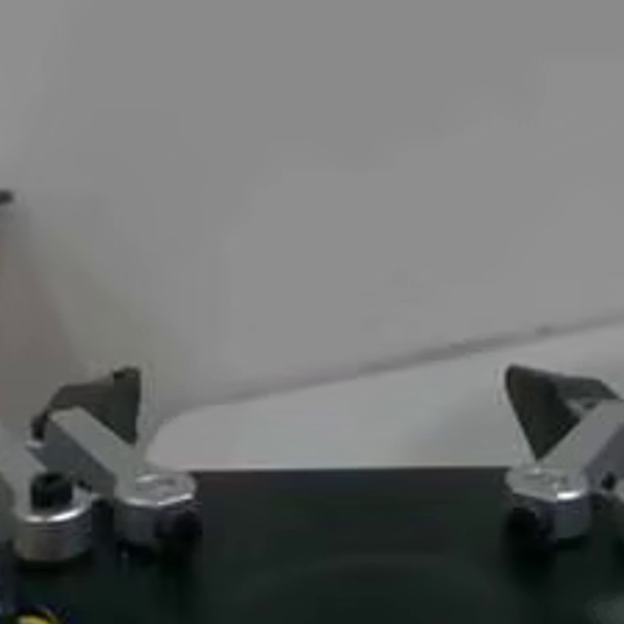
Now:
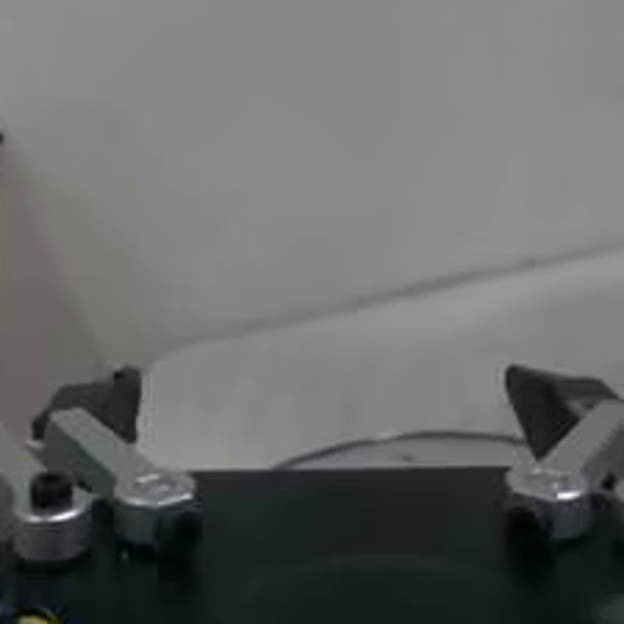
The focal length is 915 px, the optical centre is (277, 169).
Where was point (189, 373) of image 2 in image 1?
[194, 430]
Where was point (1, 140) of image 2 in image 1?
[9, 199]
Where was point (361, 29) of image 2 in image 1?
[374, 93]
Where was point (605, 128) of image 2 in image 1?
[621, 196]
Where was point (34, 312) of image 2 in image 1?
[38, 373]
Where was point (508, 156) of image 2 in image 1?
[522, 223]
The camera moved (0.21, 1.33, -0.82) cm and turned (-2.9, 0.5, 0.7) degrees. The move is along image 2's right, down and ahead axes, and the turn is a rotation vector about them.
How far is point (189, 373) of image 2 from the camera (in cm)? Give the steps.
In image 1: (194, 430)
Lens distortion: small
Without the rotation = (194, 430) rotated by (2.9, -0.5, -0.7) degrees = (190, 382)
Disparity in y = 382 - 373 = 9 px, too small to triangulate
Estimated depth ≈ 73.2 cm
